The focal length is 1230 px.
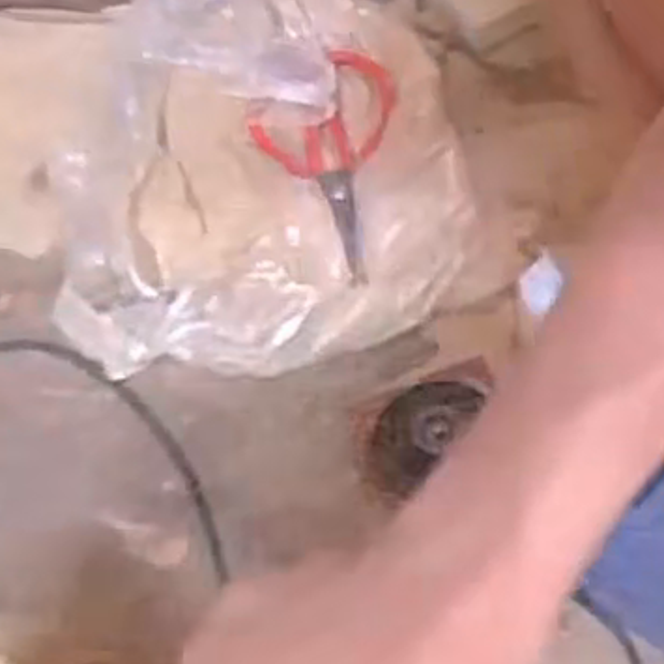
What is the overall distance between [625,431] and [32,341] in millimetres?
588

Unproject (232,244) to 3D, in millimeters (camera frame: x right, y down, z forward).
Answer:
(-67, -61, 853)

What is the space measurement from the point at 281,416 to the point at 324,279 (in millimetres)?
97

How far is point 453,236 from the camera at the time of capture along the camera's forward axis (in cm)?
80.2

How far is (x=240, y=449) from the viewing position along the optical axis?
0.787m

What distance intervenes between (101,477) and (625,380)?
51.6 centimetres

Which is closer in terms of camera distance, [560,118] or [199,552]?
[199,552]

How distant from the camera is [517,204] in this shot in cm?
82.3

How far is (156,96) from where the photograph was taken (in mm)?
844

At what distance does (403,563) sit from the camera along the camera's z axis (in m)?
0.347

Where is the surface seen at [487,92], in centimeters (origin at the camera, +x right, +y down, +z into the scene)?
(10.9, -16.9, 85.9)

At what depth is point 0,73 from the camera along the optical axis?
91.8 centimetres

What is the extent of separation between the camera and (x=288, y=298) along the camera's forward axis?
745 mm

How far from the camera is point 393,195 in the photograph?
0.799m

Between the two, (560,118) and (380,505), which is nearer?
(380,505)

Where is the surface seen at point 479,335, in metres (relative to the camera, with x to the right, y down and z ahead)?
(0.096, 0.002, 0.796)

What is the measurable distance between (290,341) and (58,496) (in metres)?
0.176

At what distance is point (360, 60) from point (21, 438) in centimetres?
35.4

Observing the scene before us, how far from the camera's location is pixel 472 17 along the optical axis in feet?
3.030

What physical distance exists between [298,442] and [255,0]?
0.328 metres
